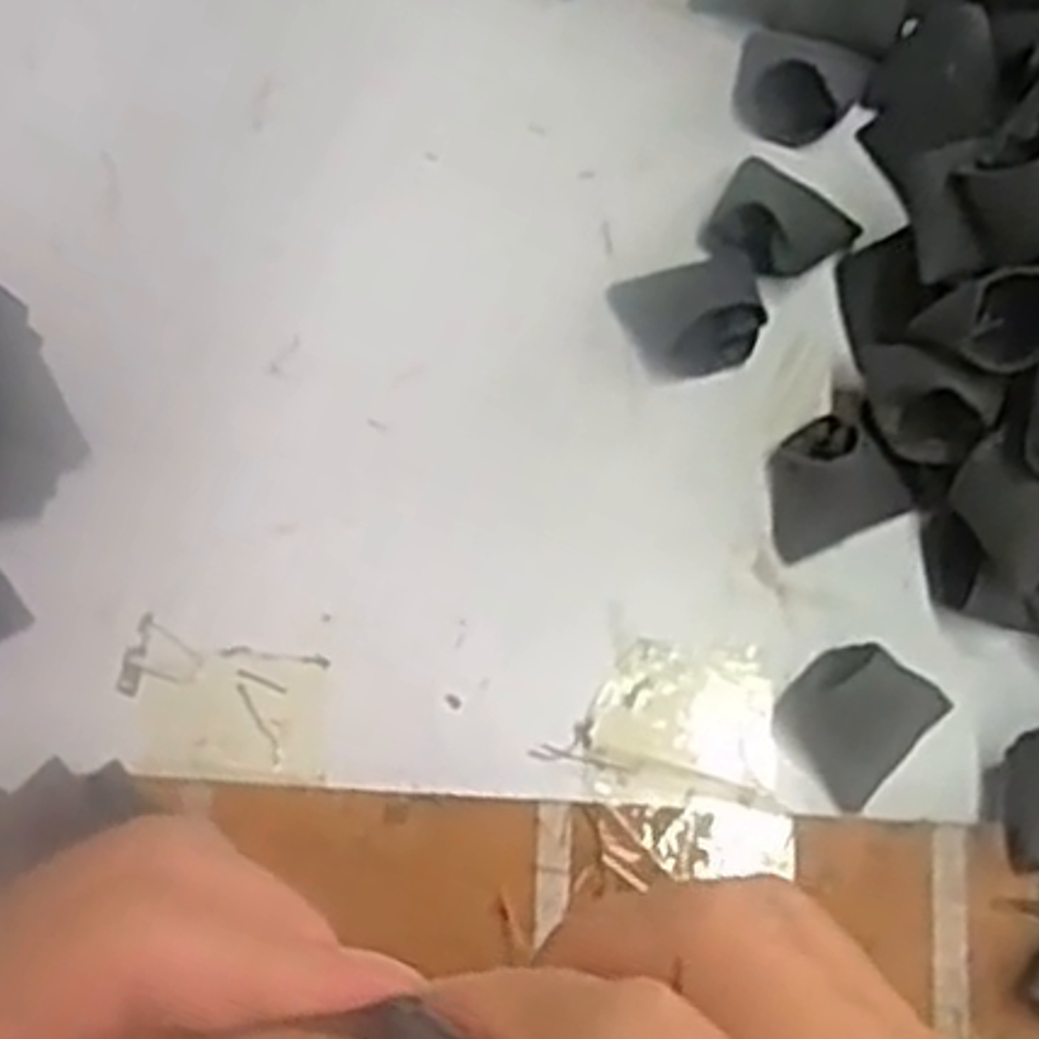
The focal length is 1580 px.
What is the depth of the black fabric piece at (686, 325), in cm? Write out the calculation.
Edge pixels: (614, 319), (756, 278)
Physical size ~ 4.6 cm
Apparent size = sqrt((756 - 614)**2 + (319 - 278)**2) = 148 px
Depth = focal length * physical size / apparent size = 1580 * 4.6 / 148 = 49.1 cm
